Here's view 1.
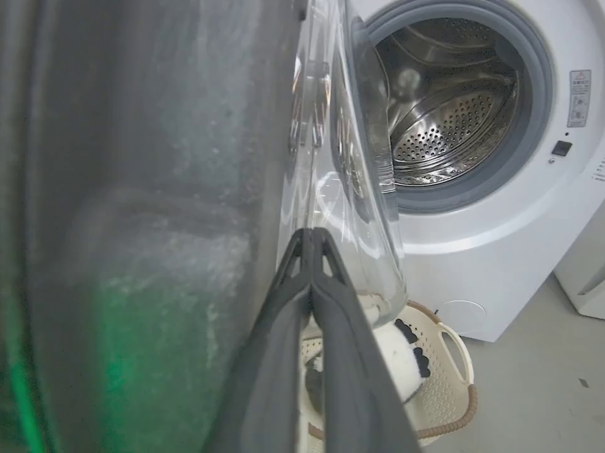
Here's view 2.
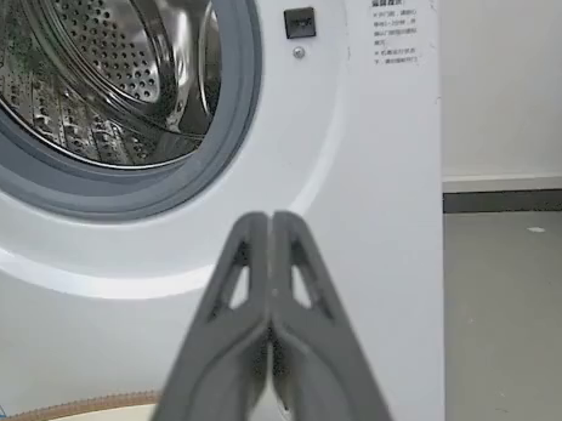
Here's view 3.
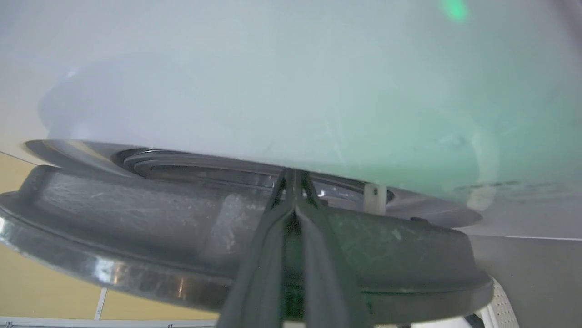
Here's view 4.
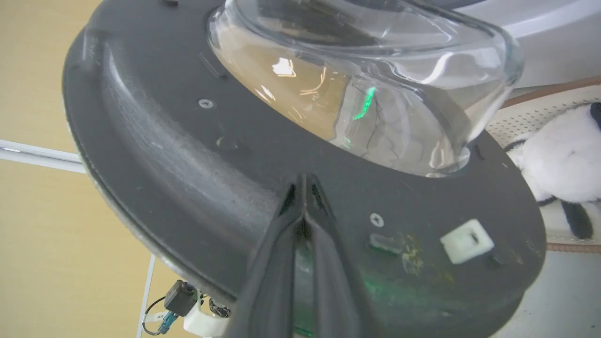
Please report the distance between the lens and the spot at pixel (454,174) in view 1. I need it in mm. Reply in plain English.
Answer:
Somewhere near 529 mm.
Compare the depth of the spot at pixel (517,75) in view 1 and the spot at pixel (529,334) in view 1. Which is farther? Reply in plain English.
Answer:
The spot at pixel (529,334) in view 1, I'd say.
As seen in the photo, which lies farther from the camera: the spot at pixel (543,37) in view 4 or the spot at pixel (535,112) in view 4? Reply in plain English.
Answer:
That would be the spot at pixel (535,112) in view 4.
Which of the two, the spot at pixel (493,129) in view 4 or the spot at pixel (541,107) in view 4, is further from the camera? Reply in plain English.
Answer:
The spot at pixel (493,129) in view 4, I'd say.
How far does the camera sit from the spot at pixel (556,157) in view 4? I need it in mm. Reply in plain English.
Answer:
About 336 mm.
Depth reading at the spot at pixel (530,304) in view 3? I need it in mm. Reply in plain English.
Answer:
Maybe 361 mm.
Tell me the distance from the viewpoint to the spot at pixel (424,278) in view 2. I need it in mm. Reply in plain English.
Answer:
Approximately 517 mm.
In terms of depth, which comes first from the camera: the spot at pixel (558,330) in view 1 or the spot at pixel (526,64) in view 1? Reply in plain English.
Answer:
The spot at pixel (526,64) in view 1 is nearer.
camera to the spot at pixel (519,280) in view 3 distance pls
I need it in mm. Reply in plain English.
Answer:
About 381 mm from the camera.
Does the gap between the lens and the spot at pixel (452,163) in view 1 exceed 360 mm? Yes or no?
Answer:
Yes
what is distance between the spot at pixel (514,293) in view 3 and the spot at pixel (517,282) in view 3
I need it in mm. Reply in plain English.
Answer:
About 22 mm apart.
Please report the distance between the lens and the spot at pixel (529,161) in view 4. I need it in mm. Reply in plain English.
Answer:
Estimated at 379 mm.
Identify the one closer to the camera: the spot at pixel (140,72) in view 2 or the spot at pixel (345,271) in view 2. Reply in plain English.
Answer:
The spot at pixel (345,271) in view 2.
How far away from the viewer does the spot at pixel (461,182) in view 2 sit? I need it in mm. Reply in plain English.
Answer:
Roughly 1024 mm.
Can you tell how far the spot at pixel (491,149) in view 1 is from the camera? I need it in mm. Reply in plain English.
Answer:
490 mm.
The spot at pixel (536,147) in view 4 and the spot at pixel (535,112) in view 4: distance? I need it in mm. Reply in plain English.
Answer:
I'd say 70 mm.
